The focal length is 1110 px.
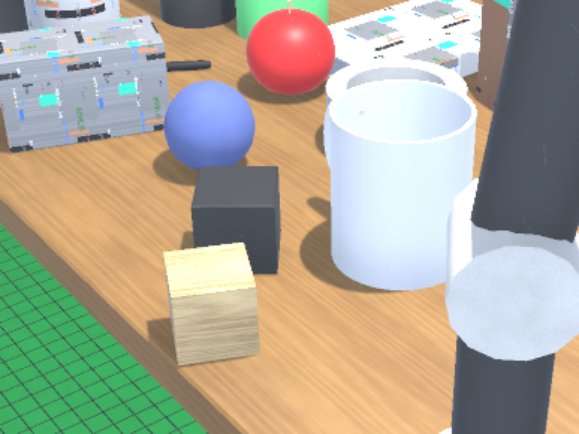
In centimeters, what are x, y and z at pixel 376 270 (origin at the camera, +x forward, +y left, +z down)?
(68.7, -5.4, 3.3)

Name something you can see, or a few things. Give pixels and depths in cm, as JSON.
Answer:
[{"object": "cube", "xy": [211, 303], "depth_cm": 61.6}, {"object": "box", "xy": [81, 83], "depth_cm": 85.1}]

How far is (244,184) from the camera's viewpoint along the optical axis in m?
0.71

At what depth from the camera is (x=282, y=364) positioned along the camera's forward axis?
0.63 m

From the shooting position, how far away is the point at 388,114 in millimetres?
722

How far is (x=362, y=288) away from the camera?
694mm

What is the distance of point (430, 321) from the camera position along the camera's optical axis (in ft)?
2.17

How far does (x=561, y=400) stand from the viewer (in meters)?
0.60

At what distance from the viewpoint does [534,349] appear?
432 mm

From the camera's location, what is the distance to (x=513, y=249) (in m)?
0.41

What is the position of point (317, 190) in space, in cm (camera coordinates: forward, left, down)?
(80.1, -2.1, -1.9)
